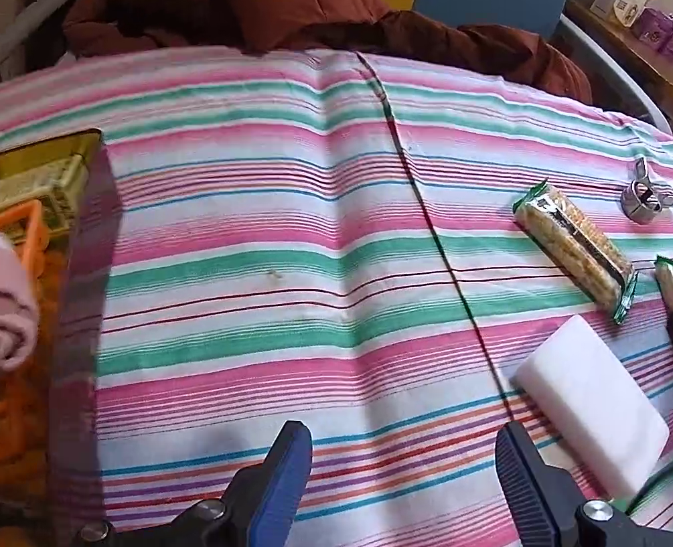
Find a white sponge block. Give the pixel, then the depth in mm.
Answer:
(589,400), 172 mm

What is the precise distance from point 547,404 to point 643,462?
0.068 meters

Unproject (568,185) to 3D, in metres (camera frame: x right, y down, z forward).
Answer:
(0.197, -0.082, 0.310)

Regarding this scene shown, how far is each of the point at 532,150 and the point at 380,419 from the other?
0.917 ft

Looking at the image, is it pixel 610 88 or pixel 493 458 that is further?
pixel 610 88

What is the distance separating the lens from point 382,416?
177 millimetres

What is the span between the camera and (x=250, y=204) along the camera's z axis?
0.765 ft

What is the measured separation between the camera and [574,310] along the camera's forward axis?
0.746 feet

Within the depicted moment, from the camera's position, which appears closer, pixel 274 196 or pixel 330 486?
pixel 330 486

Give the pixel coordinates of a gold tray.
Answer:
[31, 161]

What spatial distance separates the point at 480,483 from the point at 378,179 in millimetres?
187

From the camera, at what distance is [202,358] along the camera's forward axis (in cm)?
17.8

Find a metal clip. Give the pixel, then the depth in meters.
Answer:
[645,197], 0.308 meters

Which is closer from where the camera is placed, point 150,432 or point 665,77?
point 150,432

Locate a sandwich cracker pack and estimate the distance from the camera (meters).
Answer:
(576, 244), 0.239 meters

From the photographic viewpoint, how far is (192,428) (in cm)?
15.9

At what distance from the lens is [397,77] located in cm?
34.9

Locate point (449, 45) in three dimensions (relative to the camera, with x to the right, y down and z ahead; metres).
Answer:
(0.127, -0.289, 0.444)

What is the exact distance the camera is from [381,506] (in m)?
0.152

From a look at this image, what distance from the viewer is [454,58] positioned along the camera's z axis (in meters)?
0.449

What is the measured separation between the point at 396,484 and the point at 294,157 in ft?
0.675
